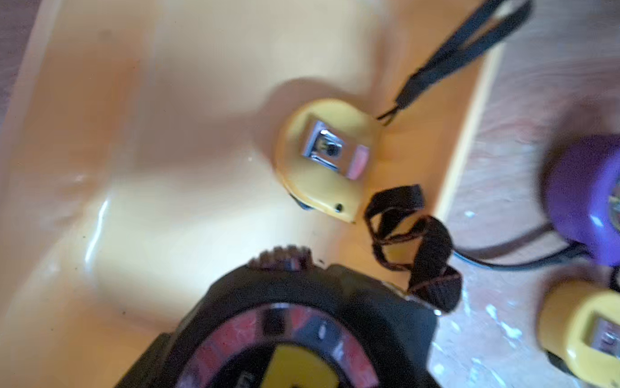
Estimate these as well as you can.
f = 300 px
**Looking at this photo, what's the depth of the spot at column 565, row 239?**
The spot at column 565, row 239 is at a depth of 9.2 in.

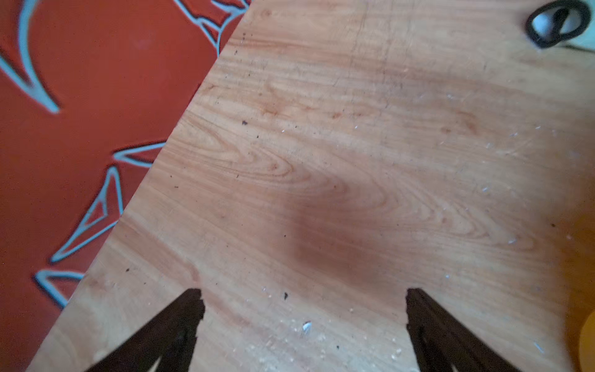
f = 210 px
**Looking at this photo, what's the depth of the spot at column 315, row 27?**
The spot at column 315, row 27 is at a depth of 10.0 in.

